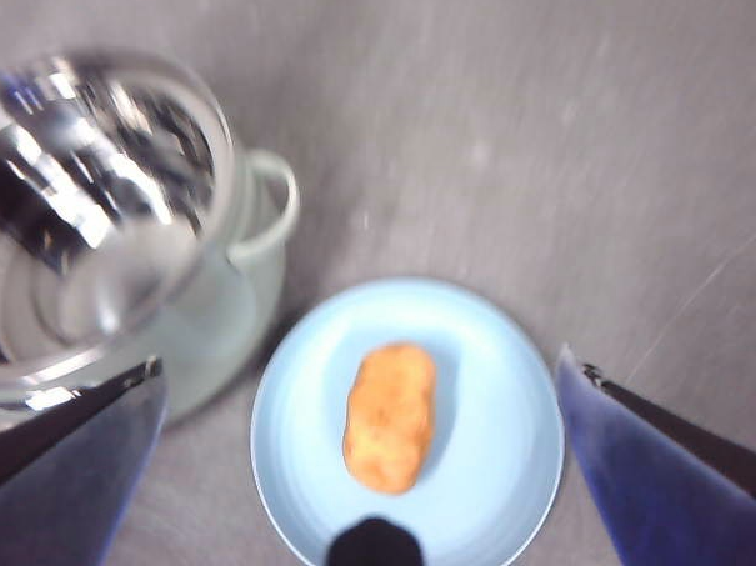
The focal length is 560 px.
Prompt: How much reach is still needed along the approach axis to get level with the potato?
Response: 17 centimeters

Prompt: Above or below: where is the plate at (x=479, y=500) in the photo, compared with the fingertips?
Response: below

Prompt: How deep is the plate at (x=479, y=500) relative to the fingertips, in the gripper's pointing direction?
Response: 16 centimeters

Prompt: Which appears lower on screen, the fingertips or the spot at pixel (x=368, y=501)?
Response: the spot at pixel (x=368, y=501)

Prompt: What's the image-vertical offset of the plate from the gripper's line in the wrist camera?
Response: down by 20 centimeters

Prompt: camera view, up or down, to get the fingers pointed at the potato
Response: down

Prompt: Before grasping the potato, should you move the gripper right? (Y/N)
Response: Y

